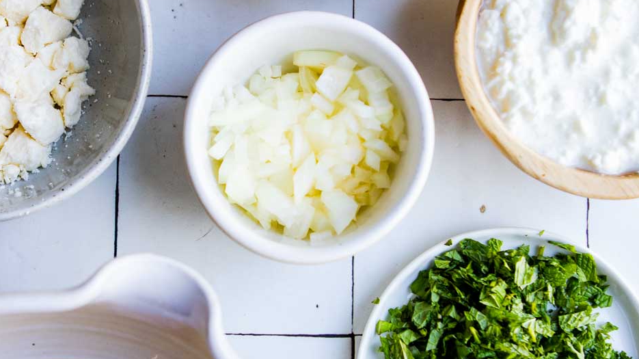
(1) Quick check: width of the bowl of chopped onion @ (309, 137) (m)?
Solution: 0.103 m
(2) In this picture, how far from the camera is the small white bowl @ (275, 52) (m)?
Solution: 0.500 m
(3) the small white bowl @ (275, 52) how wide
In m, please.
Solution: 0.101 m
